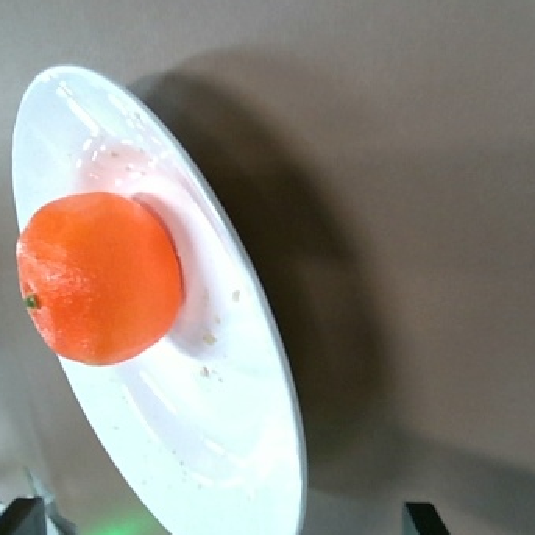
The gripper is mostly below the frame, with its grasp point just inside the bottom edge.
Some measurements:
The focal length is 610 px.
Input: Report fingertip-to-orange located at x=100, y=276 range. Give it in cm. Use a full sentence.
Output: Distance from the claw tips to the orange located at x=100, y=276 is estimated at 10.4cm.
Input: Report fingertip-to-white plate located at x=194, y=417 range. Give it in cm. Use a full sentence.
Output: Distance from the claw tips to the white plate is estimated at 12.7cm.
